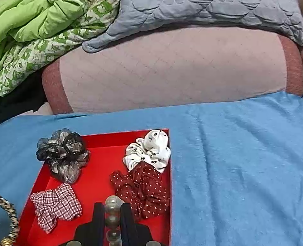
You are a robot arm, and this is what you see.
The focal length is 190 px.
Question: Guess how far the red tray @ column 94, row 171 is from the lens.
A. 32.7 centimeters
B. 7.5 centimeters
C. 15.7 centimeters
Answer: A

Question: Please identify which of pixel column 23, row 191 and pixel column 87, row 228 is nearest the camera.
A. pixel column 23, row 191
B. pixel column 87, row 228
Answer: B

Question: What is the distance between the camera and pixel column 259, row 226?
A. 11.5 centimeters
B. 21.4 centimeters
C. 40.1 centimeters
Answer: B

Question: For this image, determine the depth of pixel column 12, row 53.
A. 32.4 centimeters
B. 73.0 centimeters
C. 109.6 centimeters
D. 48.6 centimeters
Answer: D

Question: What's the z-distance of pixel column 29, row 71 from the camera?
A. 30.8 centimeters
B. 47.6 centimeters
Answer: B

Question: I want to know how far pixel column 234, row 168 is from the camera.
A. 29.9 centimeters
B. 17.2 centimeters
C. 52.1 centimeters
Answer: A

Question: Depth reading at pixel column 229, row 219?
A. 4.3 centimeters
B. 13.3 centimeters
C. 7.6 centimeters
D. 23.4 centimeters
Answer: D

